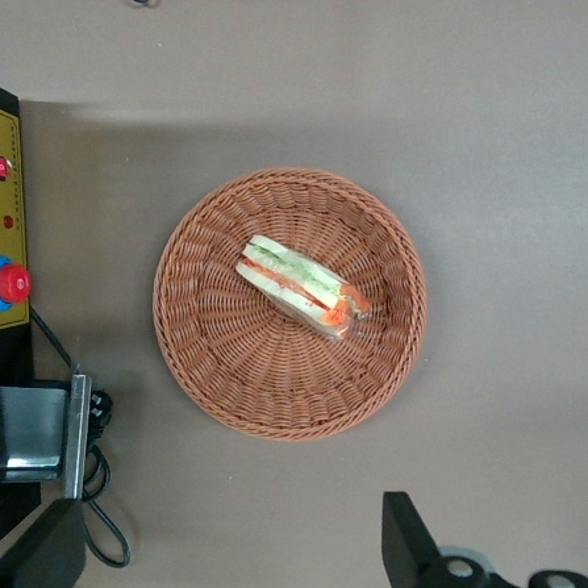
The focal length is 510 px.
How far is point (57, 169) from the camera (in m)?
0.584
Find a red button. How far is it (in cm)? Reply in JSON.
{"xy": [15, 283], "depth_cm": 52.7}
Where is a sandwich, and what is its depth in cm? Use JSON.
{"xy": [305, 286], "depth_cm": 48.3}
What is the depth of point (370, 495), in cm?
63.1
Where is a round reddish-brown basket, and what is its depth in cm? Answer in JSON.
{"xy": [194, 357], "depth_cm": 57.8}
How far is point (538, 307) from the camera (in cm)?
59.5
